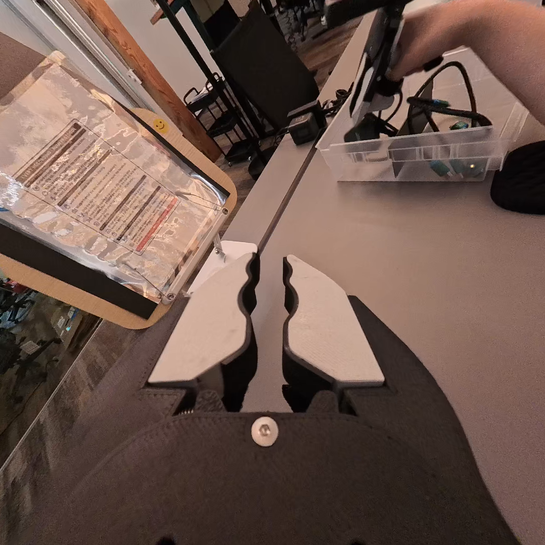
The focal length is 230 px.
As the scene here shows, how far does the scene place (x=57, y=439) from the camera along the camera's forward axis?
1.793 meters

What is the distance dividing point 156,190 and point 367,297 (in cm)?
40.0

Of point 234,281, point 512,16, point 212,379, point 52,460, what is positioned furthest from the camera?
point 52,460

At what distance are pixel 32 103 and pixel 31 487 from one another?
2.664 meters

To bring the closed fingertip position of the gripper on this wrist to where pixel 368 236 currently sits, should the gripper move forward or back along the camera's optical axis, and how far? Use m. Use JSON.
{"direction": "forward", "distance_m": 0.277}

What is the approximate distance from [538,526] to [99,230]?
58.9 centimetres

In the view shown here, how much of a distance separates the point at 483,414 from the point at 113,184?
57.1cm

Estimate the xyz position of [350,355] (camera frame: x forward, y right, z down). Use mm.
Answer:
(71, 24, 26)

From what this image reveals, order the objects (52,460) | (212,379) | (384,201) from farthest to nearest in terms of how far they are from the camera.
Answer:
1. (52,460)
2. (384,201)
3. (212,379)

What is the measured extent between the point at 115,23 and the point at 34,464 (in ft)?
12.356

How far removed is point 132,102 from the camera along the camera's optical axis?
148.69 inches

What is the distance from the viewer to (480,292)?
0.962ft

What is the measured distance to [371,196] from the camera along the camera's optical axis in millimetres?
465

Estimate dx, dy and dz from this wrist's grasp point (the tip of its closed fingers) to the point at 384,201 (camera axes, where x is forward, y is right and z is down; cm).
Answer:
(30.1, 21.8, -12.9)

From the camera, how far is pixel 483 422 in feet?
0.775

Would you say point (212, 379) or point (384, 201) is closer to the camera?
point (212, 379)

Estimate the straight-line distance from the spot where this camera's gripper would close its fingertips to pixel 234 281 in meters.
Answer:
0.046

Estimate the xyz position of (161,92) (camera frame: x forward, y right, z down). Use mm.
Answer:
(2396, -1168, -1890)

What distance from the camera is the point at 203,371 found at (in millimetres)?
66

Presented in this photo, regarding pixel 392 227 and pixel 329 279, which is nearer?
pixel 329 279

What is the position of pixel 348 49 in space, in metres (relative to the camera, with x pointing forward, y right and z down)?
(0.965, 0.323, -0.942)

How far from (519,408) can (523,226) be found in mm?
229

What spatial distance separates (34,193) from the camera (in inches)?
12.41

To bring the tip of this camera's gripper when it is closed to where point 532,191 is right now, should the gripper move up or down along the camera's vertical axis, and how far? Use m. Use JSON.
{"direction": "up", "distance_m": 0.099}

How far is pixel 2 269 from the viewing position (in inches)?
11.95

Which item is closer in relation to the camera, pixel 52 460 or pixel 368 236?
pixel 368 236

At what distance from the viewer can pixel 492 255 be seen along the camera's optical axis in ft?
1.009
